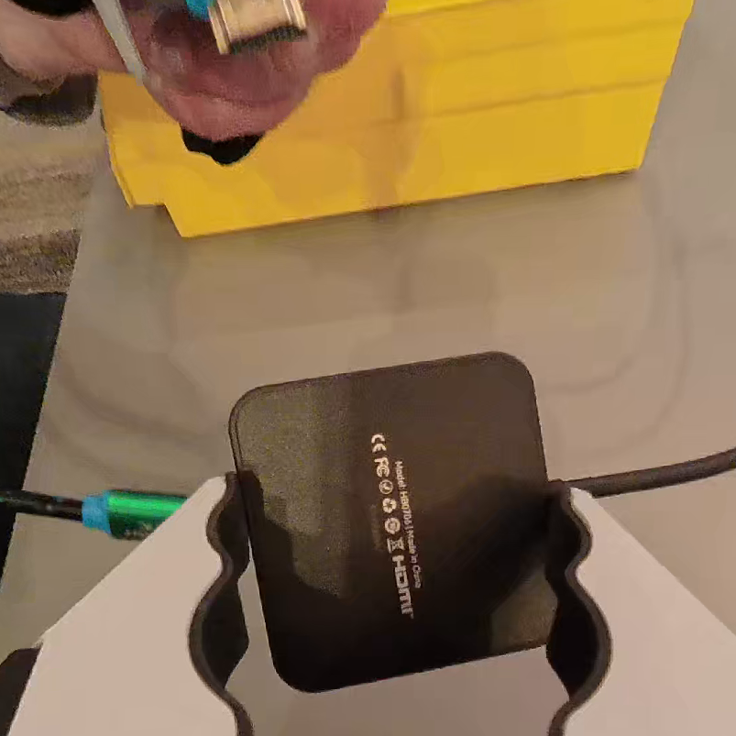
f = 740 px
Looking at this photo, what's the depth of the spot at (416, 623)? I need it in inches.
Approx. 6 in
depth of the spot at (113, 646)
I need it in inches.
Approx. 3 in
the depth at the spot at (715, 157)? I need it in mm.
Approx. 463 mm
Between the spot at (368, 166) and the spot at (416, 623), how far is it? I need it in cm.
Approx. 34 cm
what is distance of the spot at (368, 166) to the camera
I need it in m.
Approx. 0.44 m
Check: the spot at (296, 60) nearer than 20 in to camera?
Yes
